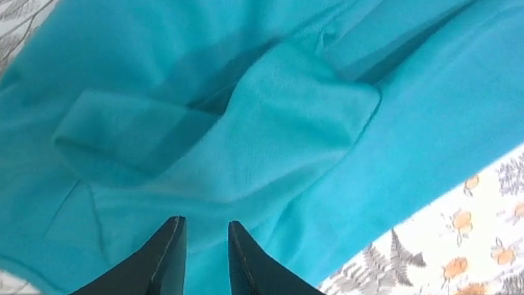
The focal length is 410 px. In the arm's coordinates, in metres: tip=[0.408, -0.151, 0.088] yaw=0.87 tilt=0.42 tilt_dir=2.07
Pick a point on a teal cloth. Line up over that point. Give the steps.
Teal cloth: pixel (297, 80)
Spot straight below the gripper: (192, 182)
Error right in the image ~ 0.046 m
Error up in the image ~ 0.042 m
Image right, in the arm's axes = (cos(yaw), sin(yaw)) = (cos(0.87), sin(0.87)) = (0.645, 0.764)
Image up, in the arm's axes = (-sin(yaw), cos(yaw)) = (-0.764, 0.645)
Move = error right * image right + error up * image up = 0.046 * (0.645, 0.764) + 0.042 * (-0.764, 0.645) = (-0.002, 0.062) m
Goal = tip + move = (0.408, -0.151) + (-0.002, 0.062) = (0.406, -0.089) m
Distance to move = sqrt((-0.002)**2 + 0.062**2) = 0.062 m
Lined up to begin with (within 0.02 m)? 0.062 >= 0.02, so no
